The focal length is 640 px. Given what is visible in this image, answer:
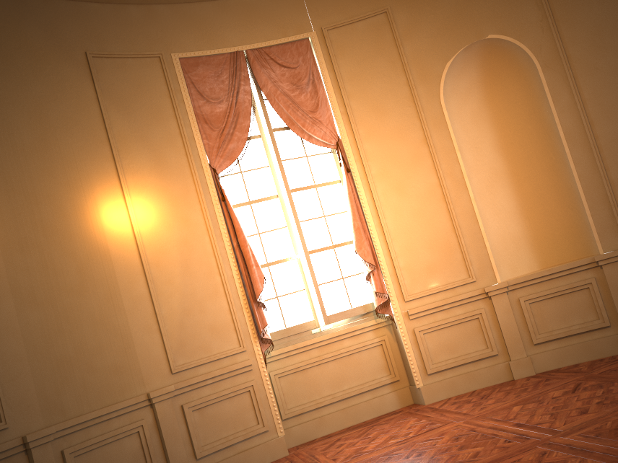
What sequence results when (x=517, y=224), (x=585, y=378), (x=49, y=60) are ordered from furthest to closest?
(x=517, y=224), (x=49, y=60), (x=585, y=378)

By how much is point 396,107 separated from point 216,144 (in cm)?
177

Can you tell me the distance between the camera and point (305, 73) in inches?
246

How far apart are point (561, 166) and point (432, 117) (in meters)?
1.31

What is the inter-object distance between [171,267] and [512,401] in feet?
9.84

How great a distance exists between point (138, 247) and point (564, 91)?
3.96m

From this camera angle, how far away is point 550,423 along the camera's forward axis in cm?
403

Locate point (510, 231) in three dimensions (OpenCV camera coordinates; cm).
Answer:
(200, 0, 627)

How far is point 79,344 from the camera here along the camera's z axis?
479 cm

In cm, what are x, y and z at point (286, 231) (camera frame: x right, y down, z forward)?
(-21, 0, 620)

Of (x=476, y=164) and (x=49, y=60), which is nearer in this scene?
(x=49, y=60)

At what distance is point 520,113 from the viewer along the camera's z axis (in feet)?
20.6

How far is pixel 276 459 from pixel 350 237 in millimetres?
2192

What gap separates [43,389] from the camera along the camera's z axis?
4.47 metres

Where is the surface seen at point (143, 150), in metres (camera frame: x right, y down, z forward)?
(-1.43, -0.70, 5.63)

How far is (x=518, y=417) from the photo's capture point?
4434mm

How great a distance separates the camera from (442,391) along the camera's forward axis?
5878 mm

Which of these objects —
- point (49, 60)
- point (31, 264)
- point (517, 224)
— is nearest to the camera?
point (31, 264)

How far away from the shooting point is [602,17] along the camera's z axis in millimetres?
5465

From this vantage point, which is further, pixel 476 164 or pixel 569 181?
pixel 476 164

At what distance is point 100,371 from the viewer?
4841 mm

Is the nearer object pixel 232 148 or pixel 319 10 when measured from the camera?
pixel 232 148

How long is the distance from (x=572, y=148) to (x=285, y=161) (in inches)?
104
